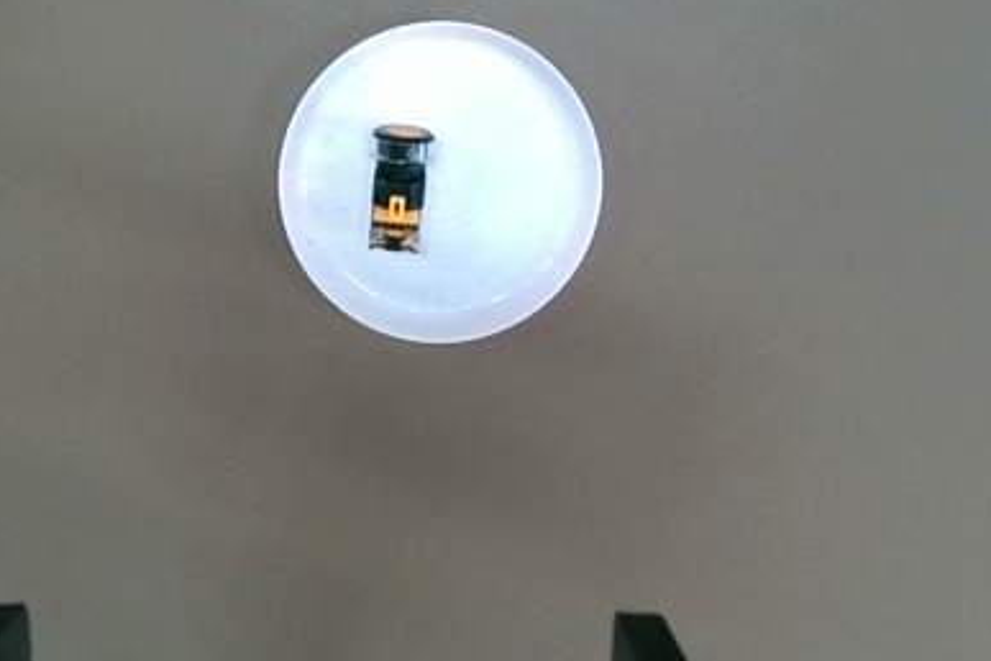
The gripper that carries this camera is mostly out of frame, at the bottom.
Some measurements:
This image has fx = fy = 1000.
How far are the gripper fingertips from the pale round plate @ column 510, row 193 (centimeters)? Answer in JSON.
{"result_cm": 44.1}
